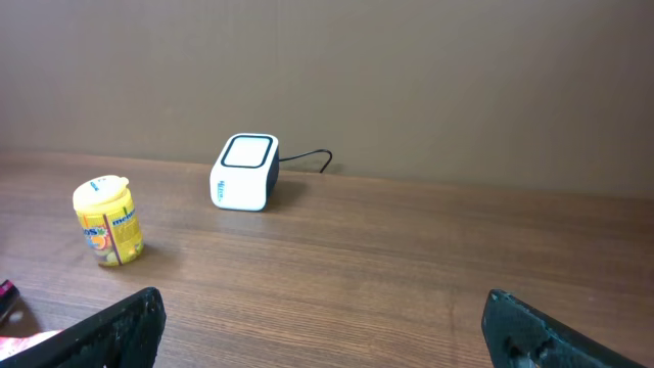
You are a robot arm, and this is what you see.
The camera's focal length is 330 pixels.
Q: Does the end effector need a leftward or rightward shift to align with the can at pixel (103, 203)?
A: left
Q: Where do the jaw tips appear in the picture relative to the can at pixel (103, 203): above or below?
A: below
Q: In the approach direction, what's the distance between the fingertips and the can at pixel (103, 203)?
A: 24.7 cm
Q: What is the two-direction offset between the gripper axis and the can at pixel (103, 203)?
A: 24.5 cm left / 10.1 cm down
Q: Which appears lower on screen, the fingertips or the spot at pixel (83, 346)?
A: the spot at pixel (83, 346)
